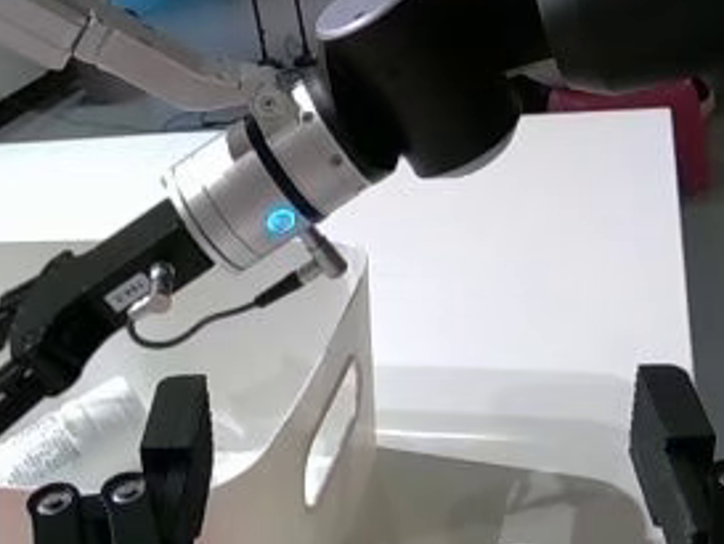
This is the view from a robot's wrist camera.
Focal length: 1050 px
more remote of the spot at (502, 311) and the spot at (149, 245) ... The spot at (502, 311)
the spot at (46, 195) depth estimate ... 39.6 in
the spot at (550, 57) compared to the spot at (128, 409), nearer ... The spot at (550, 57)
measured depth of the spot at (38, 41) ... 14.9 in
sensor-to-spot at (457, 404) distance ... 23.2 in
